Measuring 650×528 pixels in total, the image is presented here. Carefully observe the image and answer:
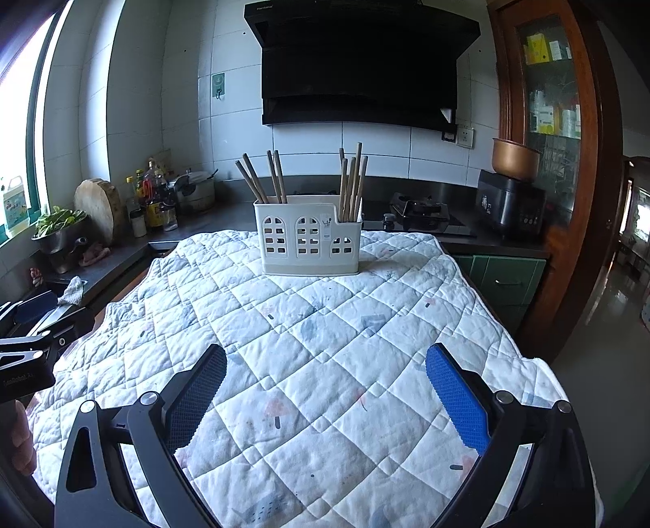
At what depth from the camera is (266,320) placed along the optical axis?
36.9 cm

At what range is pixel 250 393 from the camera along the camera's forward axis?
0.821ft

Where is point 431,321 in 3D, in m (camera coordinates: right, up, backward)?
(0.165, -0.069, -0.358)

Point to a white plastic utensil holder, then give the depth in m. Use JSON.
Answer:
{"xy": [311, 236], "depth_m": 0.443}

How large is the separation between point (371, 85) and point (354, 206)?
82.7 centimetres

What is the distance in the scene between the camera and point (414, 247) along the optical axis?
60.1 cm

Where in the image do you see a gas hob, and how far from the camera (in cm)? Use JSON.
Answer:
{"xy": [419, 207], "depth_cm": 89.3}

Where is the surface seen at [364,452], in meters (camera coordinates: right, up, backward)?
(0.038, -0.166, -0.191)

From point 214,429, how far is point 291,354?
0.450 ft

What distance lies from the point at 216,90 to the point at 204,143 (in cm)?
29.9

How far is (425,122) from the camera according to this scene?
913 millimetres

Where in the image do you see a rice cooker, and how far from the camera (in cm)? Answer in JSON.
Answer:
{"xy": [510, 203], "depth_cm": 70.3}

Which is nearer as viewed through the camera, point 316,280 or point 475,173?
point 316,280

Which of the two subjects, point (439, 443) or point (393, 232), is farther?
point (393, 232)

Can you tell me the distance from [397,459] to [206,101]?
146.6 centimetres

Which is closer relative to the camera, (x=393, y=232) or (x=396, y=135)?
(x=393, y=232)

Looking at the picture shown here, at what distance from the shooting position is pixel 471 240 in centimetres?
73.9

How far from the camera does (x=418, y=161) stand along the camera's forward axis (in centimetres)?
107.1

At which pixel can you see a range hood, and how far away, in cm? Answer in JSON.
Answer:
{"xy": [358, 69], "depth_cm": 79.2}

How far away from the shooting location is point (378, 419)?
0.732 feet

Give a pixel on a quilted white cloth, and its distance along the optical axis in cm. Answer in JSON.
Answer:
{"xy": [317, 349], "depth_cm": 31.6}

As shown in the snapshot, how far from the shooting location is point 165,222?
32.98 inches
